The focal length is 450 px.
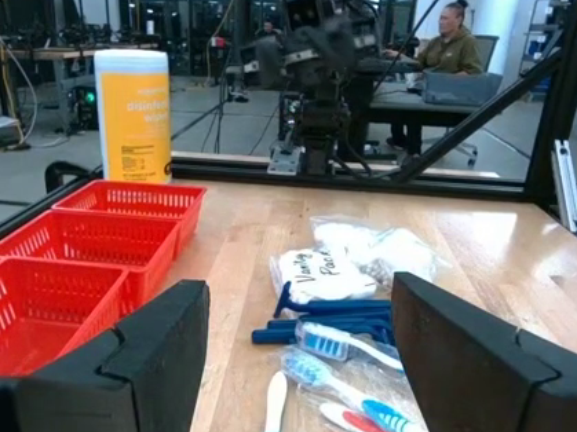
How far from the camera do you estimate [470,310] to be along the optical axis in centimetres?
8.6

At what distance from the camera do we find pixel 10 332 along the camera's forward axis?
14.11 inches

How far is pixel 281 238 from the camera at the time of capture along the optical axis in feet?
1.868

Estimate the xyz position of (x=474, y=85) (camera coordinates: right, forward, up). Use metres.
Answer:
(0.503, 1.240, 0.354)

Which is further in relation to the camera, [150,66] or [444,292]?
[150,66]

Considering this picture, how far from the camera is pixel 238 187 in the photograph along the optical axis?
0.740 meters

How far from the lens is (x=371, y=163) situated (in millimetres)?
834

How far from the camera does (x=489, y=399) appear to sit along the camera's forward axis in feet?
0.232

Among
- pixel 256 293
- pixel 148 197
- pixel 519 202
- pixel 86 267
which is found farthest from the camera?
pixel 519 202

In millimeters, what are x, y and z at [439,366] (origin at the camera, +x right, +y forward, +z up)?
(28, 85, -28)

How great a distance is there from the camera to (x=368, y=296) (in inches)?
16.73

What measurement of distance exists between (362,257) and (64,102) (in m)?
4.476

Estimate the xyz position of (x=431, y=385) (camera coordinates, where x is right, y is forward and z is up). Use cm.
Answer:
(2.7, 8.8, -3.3)

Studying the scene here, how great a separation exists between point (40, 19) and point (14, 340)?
15.406ft

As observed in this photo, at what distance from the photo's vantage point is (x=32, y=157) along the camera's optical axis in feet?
11.729

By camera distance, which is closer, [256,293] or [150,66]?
[256,293]

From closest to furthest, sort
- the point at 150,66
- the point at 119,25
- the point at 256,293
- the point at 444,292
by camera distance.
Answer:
the point at 444,292 → the point at 256,293 → the point at 150,66 → the point at 119,25

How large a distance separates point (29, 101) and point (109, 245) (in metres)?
4.693

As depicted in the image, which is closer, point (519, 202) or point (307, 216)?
point (307, 216)

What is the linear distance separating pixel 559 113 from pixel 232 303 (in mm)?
589

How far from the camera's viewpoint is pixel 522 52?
457.7cm

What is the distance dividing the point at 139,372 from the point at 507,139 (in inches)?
150.83

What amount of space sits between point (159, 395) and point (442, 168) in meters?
0.809
